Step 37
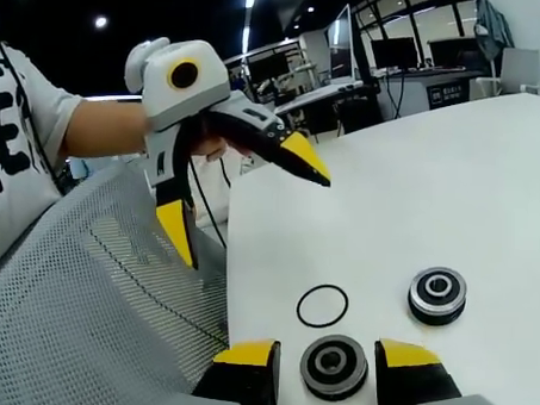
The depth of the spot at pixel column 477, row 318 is 114 mm.
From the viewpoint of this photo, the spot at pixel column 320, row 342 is 142 mm away.
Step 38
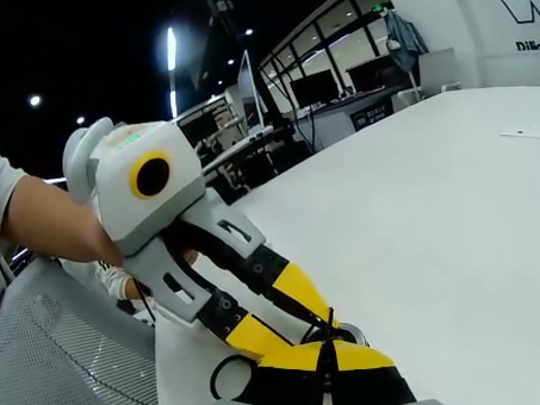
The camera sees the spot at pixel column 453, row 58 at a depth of 1437 mm.
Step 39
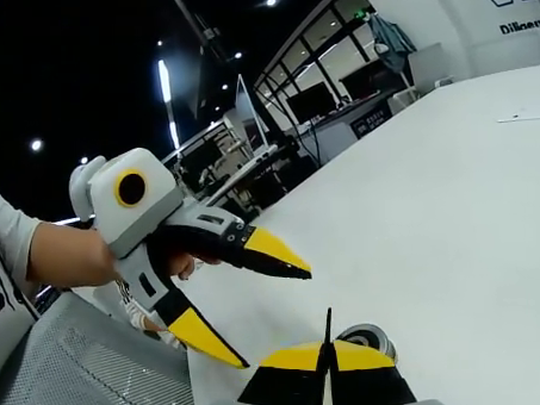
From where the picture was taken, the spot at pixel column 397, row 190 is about 304 mm away.
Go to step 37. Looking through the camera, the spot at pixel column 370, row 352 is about 137 mm away.
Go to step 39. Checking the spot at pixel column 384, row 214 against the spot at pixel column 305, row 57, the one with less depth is the spot at pixel column 384, row 214.
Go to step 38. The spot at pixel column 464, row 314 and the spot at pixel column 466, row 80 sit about 2291 mm from each other.
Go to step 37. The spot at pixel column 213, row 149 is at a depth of 264 mm.
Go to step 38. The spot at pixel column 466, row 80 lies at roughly 1449 mm from the camera.
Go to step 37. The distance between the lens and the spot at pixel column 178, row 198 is 168 mm.
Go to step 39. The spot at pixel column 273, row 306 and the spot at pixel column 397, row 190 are 216 mm apart.
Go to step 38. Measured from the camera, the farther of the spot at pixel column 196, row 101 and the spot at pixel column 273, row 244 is the spot at pixel column 196, row 101.
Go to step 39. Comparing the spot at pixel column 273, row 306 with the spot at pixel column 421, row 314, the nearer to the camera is the spot at pixel column 421, row 314.
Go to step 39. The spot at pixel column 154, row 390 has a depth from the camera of 202 mm.
